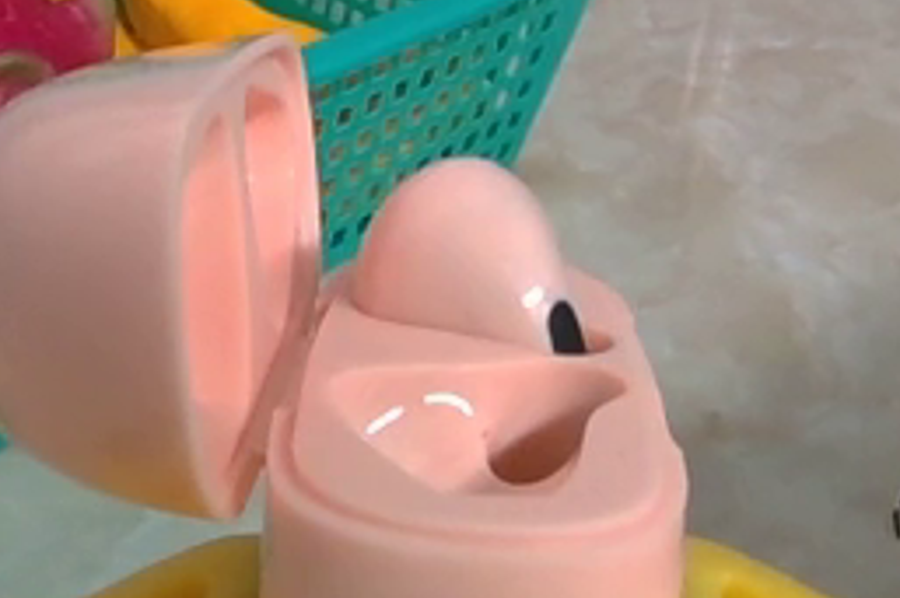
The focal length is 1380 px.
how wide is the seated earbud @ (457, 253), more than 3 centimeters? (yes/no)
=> No
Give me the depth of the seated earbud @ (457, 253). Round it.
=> The depth is 8 centimeters.
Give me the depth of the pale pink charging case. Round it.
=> It's roughly 7 centimeters from the lens.
